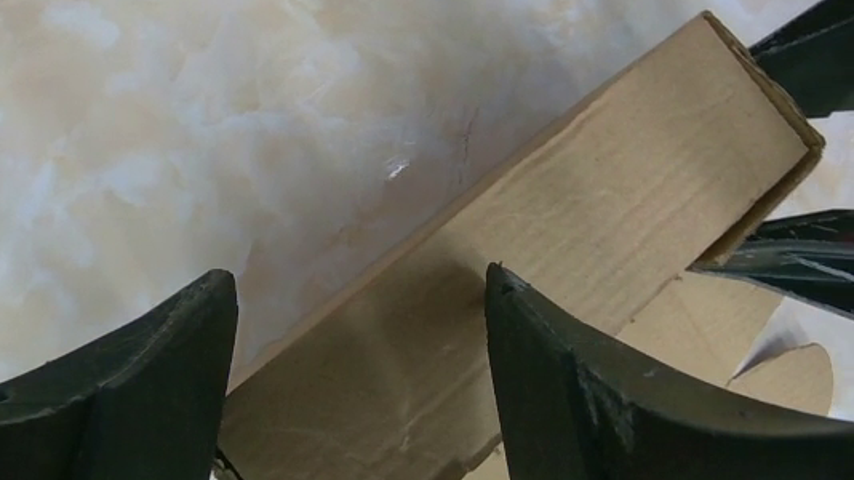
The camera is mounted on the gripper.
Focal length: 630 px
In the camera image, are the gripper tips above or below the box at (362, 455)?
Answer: Above.
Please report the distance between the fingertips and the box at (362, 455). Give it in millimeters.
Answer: 38 millimeters.
